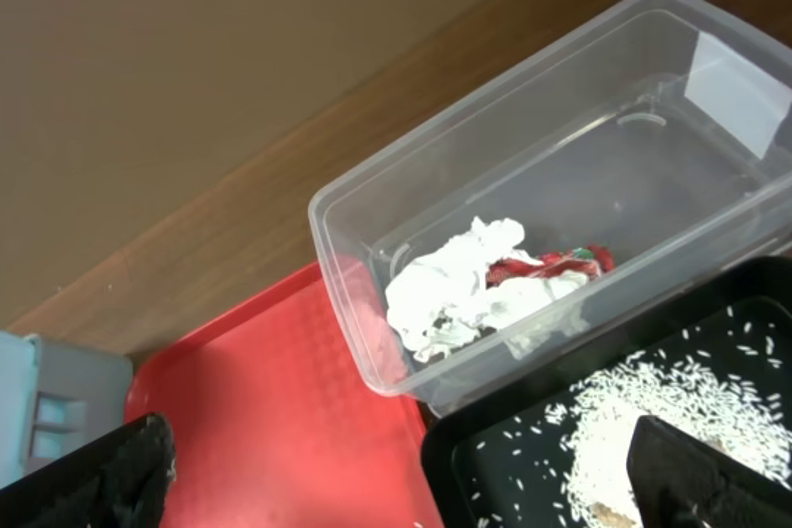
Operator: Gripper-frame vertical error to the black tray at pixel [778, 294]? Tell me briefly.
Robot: You'd move 7.6 centimetres down.
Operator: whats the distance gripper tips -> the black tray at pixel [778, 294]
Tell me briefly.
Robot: About 32.9 centimetres straight-line.
